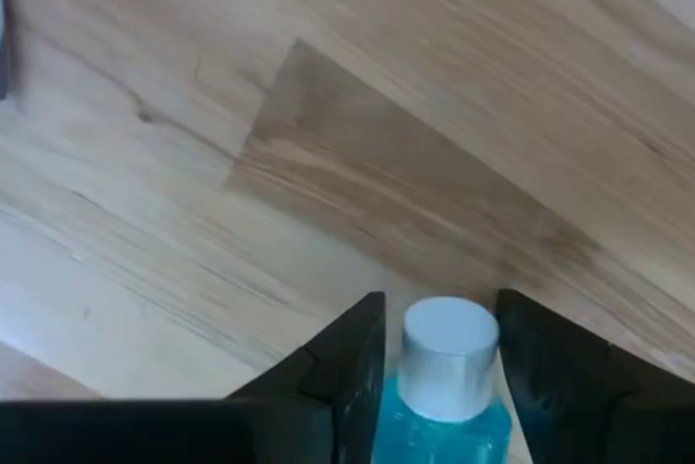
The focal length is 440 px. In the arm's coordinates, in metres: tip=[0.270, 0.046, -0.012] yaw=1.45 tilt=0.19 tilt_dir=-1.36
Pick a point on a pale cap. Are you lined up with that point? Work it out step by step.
Pale cap: pixel (446, 364)
Going straight down, the gripper lands at: (445, 302)
Error right in the image ≈ 0.001 m
Error up in the image ≈ -0.004 m
Image right, in the arm's axes = (cos(yaw), sin(yaw)) = (cos(1.45), sin(1.45)) = (0.121, 0.993)
Image up, in the arm's axes = (-sin(yaw), cos(yaw)) = (-0.993, 0.121)
Move = error right × image right + error up × image up = 0.001 × (0.121, 0.993) + (-0.004) × (-0.993, 0.121) = (0.004, 0.001) m
New position = tip + move = (0.270, 0.046) + (0.004, 0.001) = (0.274, 0.047) m
Length of the move = √(0.004² + 0.001²) = 0.004 m
Lined up (within 0.02 m)? 0.004 < 0.02, so yes
